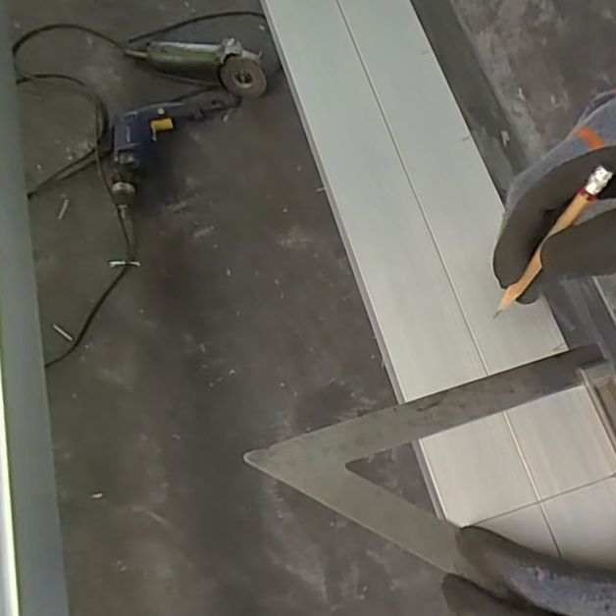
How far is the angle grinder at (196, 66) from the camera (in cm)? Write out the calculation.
Opposite edges: (125, 49), (265, 92)
Physical size ≈ 31.1 cm
Size in pixels = √((265 - 125)² + (92 - 49)²) = 146 px
Focal length ≈ 590 px
Distance = focal length · physical size / size in pixels = 590 · 31.1 / 146 = 125.7 cm
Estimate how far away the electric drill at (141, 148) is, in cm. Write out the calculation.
Opposite edges: (116, 206), (232, 96)
Physical size ≈ 32.7 cm
Size in pixels = √((232 - 116)² + (206 - 96)²) = 160 px
Distance = focal length · physical size / size in pixels = 590 · 32.7 / 160 = 120.6 cm
